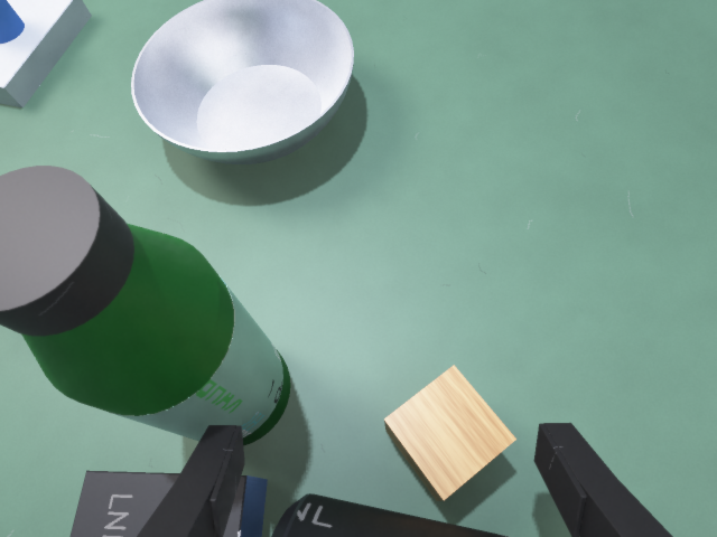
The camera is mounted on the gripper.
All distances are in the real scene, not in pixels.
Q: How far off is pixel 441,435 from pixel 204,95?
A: 22 centimeters.
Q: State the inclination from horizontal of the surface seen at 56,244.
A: 0°.
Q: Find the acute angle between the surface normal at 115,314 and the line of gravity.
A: 69°.
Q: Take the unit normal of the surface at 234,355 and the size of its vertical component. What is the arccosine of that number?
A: 90°.
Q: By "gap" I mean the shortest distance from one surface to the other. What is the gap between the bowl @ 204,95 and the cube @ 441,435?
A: 12 centimeters.
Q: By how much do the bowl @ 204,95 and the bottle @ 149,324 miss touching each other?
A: 7 centimeters.
